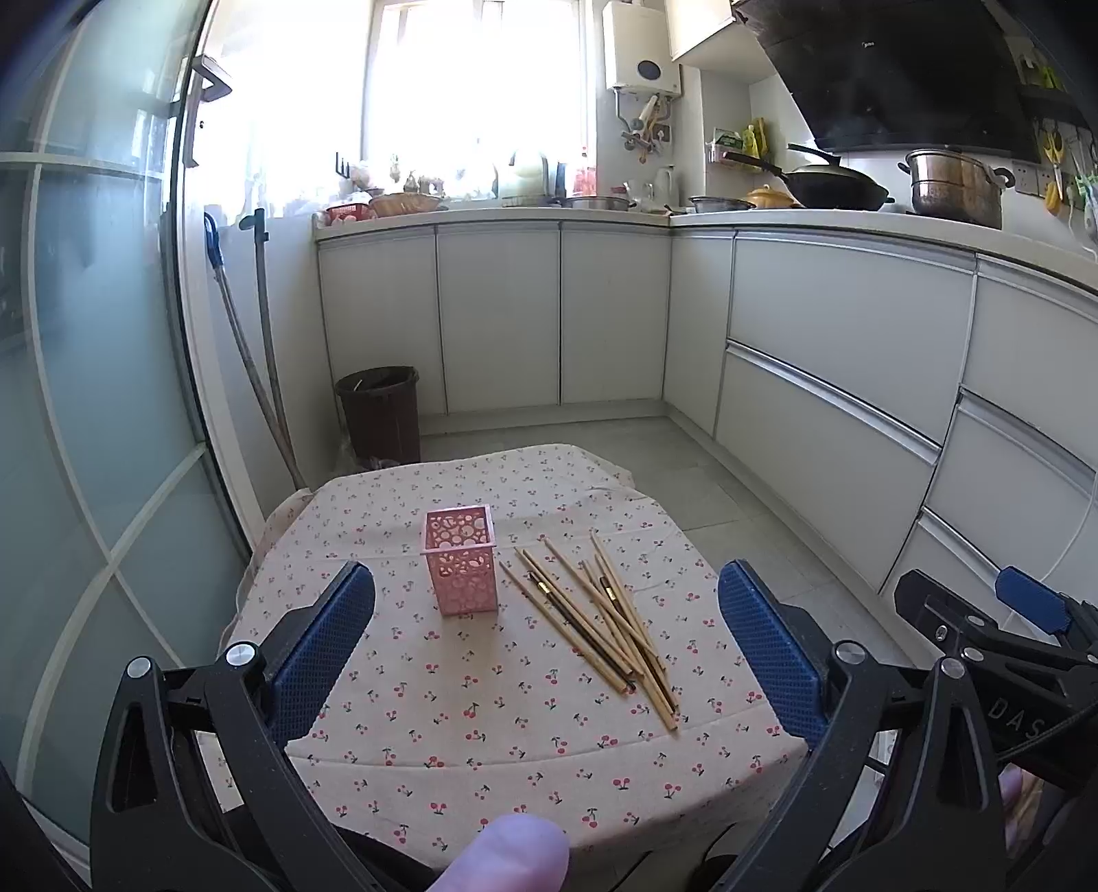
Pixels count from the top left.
[request] Point to the cherry-print tablecloth, then give the depth in metres. Format: JSON
[reply] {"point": [481, 721], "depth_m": 0.327}
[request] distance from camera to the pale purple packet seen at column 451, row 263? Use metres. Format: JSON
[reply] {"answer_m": null}
[request] Find a black wok and give the pixel. Format: JSON
[reply] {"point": [834, 186]}
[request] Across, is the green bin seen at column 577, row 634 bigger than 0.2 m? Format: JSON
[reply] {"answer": null}
[request] With the gripper opened to 0.3 m, will the white base cabinets seen at column 498, row 316 fit between the fingers? Format: JSON
[reply] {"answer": false}
